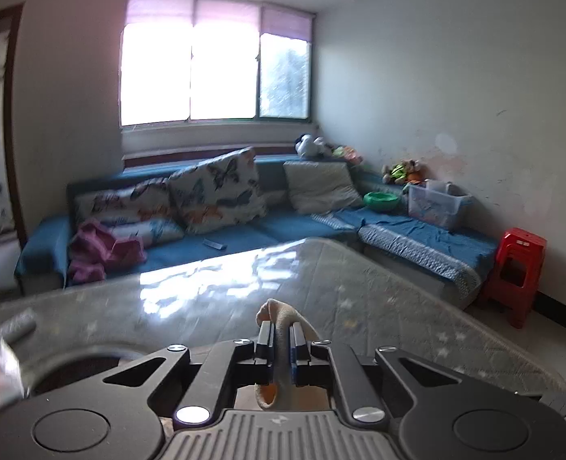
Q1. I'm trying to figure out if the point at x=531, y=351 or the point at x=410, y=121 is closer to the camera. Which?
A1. point at x=531, y=351

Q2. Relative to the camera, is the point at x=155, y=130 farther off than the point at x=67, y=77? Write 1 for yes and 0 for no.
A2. 1

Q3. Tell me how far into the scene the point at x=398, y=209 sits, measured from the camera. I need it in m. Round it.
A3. 2.2

